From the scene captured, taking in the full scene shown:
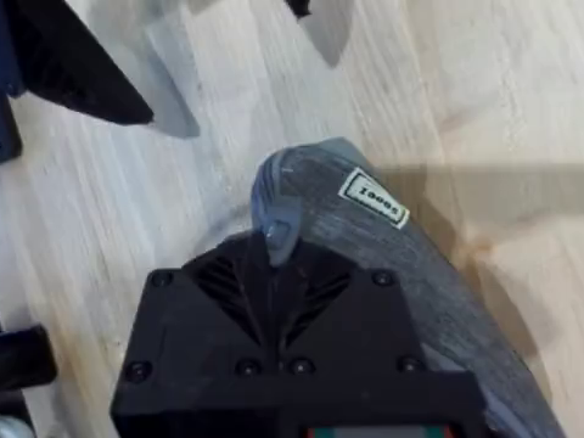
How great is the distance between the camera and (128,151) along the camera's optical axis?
0.31 metres

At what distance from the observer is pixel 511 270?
272mm

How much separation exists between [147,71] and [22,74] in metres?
0.11

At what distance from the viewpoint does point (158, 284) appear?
0.16 meters

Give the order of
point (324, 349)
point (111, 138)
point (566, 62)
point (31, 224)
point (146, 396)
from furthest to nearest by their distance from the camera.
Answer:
point (31, 224) → point (111, 138) → point (566, 62) → point (324, 349) → point (146, 396)

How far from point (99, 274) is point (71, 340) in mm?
60

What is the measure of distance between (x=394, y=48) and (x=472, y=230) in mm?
119

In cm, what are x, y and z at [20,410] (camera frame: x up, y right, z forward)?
(-16.2, -22.9, 36.5)

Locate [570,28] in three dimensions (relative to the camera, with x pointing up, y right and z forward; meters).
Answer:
(0.105, 0.153, 0.251)

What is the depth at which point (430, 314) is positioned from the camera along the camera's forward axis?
19.9 cm

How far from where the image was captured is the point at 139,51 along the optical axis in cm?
29.8

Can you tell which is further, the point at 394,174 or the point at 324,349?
the point at 394,174

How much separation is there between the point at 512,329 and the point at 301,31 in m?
0.22

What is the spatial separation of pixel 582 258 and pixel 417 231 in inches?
4.63

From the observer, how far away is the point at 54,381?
0.34m

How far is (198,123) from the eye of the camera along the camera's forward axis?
29.7 cm

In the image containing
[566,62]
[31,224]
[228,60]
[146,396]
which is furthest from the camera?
[31,224]

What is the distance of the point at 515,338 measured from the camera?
0.906ft

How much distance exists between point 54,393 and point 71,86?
0.840 feet

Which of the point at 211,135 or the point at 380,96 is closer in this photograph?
the point at 380,96

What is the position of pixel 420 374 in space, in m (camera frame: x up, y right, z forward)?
(-0.039, 0.032, 0.114)

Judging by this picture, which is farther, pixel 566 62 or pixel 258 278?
pixel 566 62

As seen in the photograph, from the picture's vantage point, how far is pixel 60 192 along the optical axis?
12.73 inches
